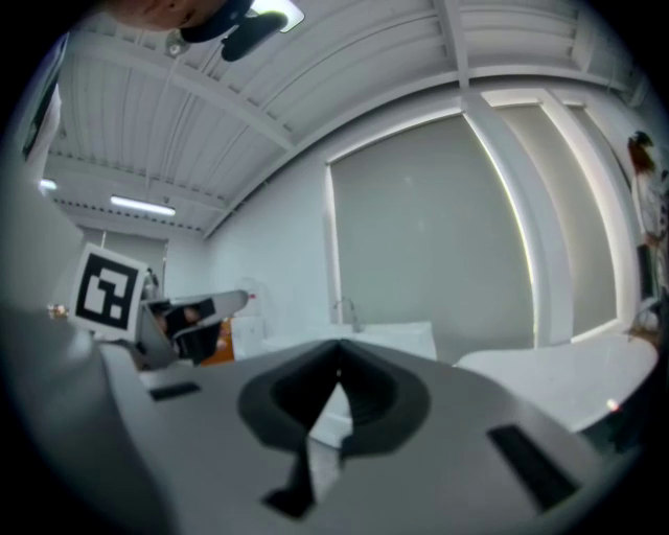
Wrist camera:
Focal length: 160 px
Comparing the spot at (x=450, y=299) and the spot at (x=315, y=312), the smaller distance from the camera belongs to the spot at (x=450, y=299).
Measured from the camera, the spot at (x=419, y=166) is one hundred twelve centimetres away.
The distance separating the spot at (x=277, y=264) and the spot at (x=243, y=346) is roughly one hundred one centimetres.
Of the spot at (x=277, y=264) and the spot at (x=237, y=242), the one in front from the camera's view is the spot at (x=277, y=264).
